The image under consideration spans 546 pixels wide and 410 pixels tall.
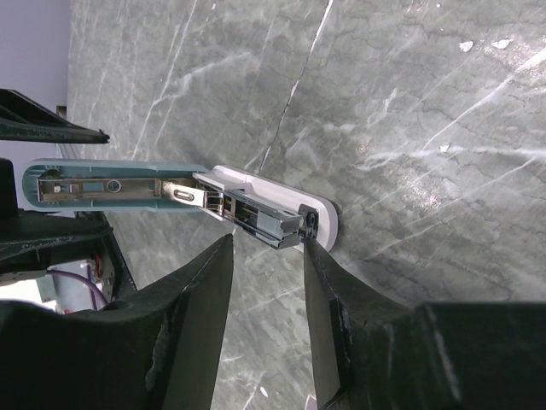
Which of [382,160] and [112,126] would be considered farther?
[112,126]

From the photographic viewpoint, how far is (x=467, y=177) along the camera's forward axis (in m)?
0.120

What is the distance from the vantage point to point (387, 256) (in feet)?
0.483

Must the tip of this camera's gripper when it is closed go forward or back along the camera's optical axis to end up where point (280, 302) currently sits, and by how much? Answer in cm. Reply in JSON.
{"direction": "forward", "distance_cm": 5.6}

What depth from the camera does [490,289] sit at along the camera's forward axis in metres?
0.118

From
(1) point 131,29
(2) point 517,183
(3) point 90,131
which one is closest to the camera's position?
(2) point 517,183

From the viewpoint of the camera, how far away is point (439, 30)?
12.2 centimetres

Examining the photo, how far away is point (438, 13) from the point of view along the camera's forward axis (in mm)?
122

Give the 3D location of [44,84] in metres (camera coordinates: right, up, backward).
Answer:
(-0.409, 0.206, -0.580)

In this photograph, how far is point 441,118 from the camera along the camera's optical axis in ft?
0.409

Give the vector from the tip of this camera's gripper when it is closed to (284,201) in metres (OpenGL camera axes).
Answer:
(0.008, 0.020, -0.033)

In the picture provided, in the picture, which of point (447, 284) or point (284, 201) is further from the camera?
point (284, 201)

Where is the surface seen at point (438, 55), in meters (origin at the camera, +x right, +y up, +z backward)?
(0.059, 0.055, -0.123)

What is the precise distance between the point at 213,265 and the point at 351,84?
101 mm

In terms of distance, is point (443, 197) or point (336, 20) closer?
point (443, 197)

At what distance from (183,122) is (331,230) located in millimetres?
171

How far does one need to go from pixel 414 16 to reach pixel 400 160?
5.5 centimetres

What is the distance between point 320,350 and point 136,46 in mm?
345

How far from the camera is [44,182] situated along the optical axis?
18.1cm

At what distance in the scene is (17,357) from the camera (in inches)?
1.30

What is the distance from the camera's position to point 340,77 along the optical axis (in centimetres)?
15.6

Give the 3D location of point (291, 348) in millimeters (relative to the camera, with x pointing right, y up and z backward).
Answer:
(7, -87, -201)

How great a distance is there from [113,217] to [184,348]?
1.380 ft

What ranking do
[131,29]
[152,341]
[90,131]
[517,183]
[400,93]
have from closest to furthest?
[152,341]
[517,183]
[400,93]
[90,131]
[131,29]

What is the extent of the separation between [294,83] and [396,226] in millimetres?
92

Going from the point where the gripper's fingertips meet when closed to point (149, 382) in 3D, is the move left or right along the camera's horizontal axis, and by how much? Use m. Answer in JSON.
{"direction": "left", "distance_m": 0.019}

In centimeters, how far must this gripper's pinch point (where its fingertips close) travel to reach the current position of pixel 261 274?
7.3
